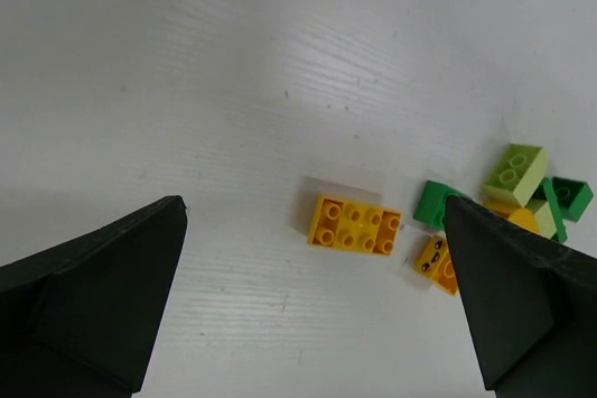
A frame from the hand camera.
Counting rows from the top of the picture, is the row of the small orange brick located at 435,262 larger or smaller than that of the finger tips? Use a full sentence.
The row number is larger for the small orange brick located at 435,262.
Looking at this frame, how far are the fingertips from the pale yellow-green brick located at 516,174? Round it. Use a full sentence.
Distance from the claw tips to the pale yellow-green brick located at 516,174 is estimated at 24 cm.
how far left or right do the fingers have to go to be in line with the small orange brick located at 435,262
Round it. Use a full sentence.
Lining my fingers up with the small orange brick located at 435,262 takes a sideways move of 8 cm to the right.
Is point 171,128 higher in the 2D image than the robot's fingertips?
Yes.
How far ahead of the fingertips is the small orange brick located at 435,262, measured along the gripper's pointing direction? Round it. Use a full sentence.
The gripper's remaining advance to be level with the small orange brick located at 435,262 is 6 cm.
